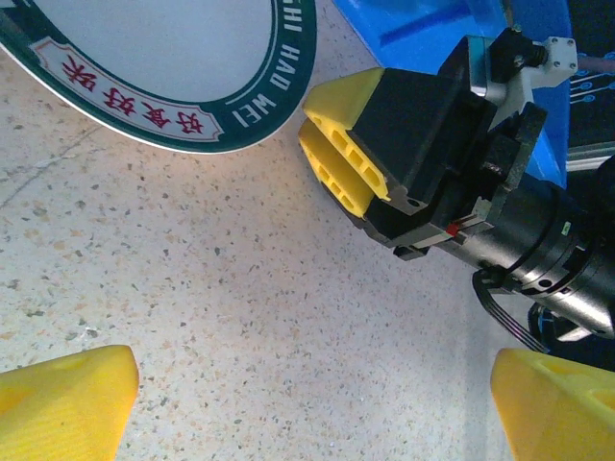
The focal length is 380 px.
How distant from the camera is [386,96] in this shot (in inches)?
6.42

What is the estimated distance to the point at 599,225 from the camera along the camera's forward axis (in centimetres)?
18.1

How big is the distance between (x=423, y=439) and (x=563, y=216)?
0.269m

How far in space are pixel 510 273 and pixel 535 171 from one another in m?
0.237

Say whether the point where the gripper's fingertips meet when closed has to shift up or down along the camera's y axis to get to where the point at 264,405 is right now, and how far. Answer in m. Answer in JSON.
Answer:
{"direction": "down", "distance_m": 0.067}

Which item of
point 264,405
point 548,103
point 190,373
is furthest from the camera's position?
point 548,103

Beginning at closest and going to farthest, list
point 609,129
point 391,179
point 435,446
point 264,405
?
point 391,179, point 264,405, point 435,446, point 609,129

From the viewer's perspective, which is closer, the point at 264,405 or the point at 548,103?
the point at 264,405

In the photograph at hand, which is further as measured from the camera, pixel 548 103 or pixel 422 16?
pixel 548 103

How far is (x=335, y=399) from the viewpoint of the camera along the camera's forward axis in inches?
10.22

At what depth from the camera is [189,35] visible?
0.593 feet

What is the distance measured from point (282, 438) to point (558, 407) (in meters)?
0.188

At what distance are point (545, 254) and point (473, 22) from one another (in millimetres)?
164

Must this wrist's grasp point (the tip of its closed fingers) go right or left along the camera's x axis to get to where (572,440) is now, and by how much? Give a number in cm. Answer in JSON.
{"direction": "right", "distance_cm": 4.6}

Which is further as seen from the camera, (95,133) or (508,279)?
(508,279)

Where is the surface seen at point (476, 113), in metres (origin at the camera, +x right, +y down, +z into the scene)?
(0.078, -0.054, 0.172)

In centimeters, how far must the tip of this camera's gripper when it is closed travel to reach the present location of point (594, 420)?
5.6

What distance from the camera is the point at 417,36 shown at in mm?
271

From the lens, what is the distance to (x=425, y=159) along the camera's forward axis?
0.161 meters

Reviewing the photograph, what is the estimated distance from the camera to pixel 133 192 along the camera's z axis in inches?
6.45

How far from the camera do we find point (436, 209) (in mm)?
166

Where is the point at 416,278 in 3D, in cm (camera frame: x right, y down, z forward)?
(10.3, 4.5, 35.1)

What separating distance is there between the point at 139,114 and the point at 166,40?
4.4cm

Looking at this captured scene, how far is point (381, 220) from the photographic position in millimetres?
214

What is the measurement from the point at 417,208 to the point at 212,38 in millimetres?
134

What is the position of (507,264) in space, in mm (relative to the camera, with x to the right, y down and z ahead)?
(101, 17, 186)

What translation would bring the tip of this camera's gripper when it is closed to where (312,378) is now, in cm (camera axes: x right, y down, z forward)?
(0.2, 6.3, 15.0)
